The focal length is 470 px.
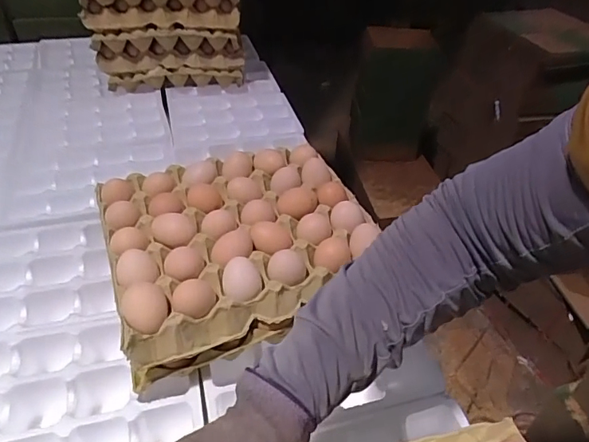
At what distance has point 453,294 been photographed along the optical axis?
1.085ft

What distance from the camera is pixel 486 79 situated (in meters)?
1.32

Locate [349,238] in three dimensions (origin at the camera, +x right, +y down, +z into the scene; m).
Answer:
(0.064, 0.020, 0.533)

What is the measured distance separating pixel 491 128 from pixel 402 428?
1236 mm

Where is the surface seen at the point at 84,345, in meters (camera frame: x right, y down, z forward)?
(-0.236, 0.141, 0.541)

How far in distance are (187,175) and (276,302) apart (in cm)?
23.5

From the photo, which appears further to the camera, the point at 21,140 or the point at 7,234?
the point at 21,140

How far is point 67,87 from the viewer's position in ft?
3.46

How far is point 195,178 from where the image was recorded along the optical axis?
0.62 metres

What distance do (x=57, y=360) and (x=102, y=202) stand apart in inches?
7.30

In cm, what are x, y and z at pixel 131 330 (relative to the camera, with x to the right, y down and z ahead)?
(-14.6, 9.9, 42.9)

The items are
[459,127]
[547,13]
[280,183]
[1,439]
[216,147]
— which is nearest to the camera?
[1,439]

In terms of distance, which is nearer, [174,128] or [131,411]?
[131,411]

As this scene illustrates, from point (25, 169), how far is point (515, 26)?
1.27 metres

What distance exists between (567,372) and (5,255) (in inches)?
58.30

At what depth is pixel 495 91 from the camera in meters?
1.36

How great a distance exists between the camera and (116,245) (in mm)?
507

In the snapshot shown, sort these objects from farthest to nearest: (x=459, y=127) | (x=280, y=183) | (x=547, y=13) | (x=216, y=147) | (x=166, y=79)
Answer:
(x=459, y=127) > (x=547, y=13) > (x=166, y=79) > (x=216, y=147) > (x=280, y=183)

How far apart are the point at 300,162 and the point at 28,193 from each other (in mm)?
432

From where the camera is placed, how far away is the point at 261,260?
0.50m

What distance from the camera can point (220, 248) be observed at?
51.5cm

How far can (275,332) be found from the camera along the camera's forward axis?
478mm

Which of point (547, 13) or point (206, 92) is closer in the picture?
point (206, 92)
